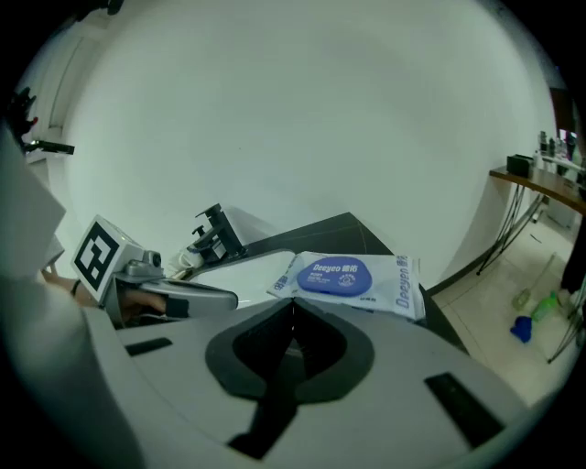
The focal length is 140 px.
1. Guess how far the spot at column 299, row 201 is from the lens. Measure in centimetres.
42.3 centimetres
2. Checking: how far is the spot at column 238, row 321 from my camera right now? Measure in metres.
0.067 metres
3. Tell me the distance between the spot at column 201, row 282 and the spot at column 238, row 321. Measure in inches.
19.9 inches
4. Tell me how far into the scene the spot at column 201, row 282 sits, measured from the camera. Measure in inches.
17.5 inches
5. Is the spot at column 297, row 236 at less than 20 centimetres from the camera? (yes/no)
No
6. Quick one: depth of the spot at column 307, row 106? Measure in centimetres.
30.1 centimetres
